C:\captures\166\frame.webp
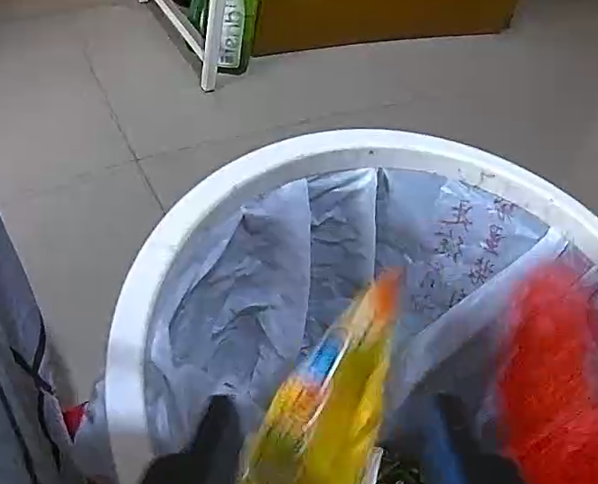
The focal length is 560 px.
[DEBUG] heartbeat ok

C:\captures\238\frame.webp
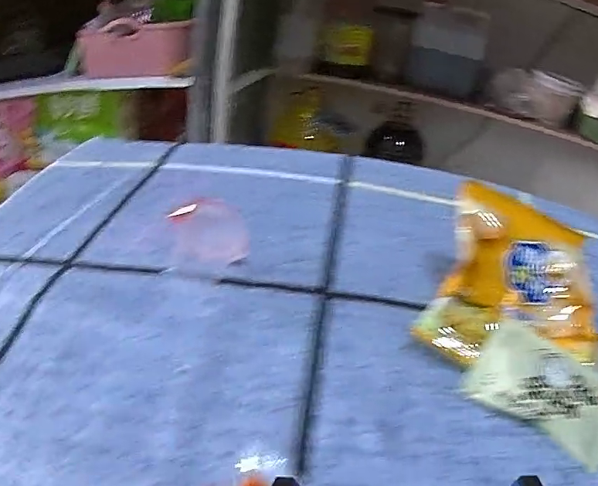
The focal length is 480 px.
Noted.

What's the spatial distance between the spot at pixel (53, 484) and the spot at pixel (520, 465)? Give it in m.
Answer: 0.195 meters
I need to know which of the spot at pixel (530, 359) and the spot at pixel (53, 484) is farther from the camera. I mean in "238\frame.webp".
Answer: the spot at pixel (530, 359)
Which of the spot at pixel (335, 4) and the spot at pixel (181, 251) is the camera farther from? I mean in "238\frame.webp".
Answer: the spot at pixel (335, 4)
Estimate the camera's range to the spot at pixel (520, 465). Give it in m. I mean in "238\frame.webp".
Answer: 0.169 meters
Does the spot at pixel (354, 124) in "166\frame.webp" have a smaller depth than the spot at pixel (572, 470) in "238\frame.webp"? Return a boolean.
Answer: false
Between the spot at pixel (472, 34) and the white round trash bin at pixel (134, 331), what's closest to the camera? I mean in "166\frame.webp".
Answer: the white round trash bin at pixel (134, 331)
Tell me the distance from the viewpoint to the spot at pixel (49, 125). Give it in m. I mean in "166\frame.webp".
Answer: 0.838 meters
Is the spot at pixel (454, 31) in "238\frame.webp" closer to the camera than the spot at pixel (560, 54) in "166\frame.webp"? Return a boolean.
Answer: true
